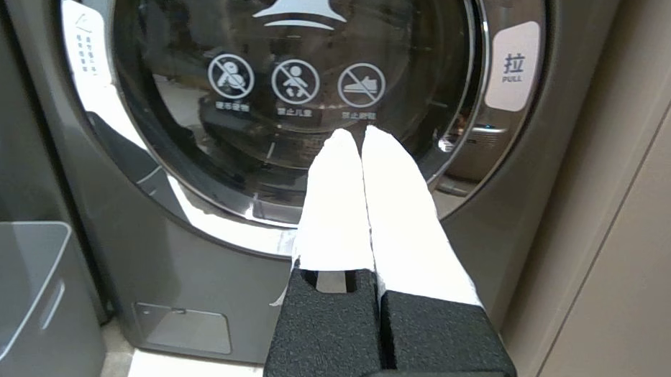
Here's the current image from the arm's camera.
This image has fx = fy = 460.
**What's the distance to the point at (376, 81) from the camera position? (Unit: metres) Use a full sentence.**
The distance from the camera to the point at (376, 81) is 0.521 metres.

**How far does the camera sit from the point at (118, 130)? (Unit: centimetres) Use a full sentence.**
Relative to the camera, the point at (118, 130) sits at a depth of 55.5 centimetres.

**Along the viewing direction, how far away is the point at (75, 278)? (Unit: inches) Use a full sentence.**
The point at (75, 278) has a depth from the camera of 27.1 inches.

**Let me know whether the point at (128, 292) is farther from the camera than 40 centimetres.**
yes

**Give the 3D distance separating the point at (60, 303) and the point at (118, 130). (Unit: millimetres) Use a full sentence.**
The direct distance between the point at (60, 303) and the point at (118, 130) works out to 277 millimetres.

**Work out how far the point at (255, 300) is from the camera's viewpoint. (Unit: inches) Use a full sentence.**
From the viewpoint of this photo, the point at (255, 300) is 28.7 inches away.

